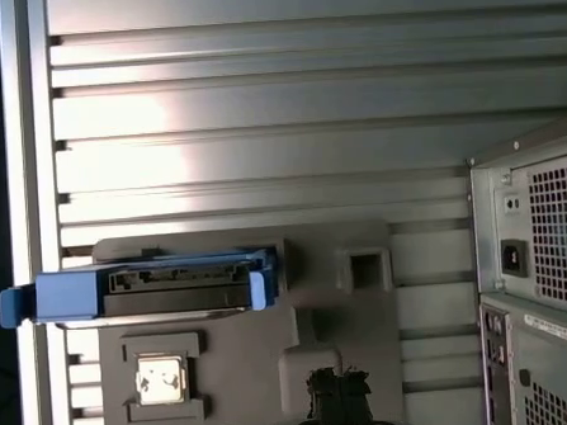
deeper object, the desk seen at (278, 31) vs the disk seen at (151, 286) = desk
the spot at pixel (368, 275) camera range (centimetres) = 35
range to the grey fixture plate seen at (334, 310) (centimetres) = 36
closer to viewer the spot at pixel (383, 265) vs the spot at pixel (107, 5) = spot at pixel (383, 265)
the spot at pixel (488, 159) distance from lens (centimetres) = 33
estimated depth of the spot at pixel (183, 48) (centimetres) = 38
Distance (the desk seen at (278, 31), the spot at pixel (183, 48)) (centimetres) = 7
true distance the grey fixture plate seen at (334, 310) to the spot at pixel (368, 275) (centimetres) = 4
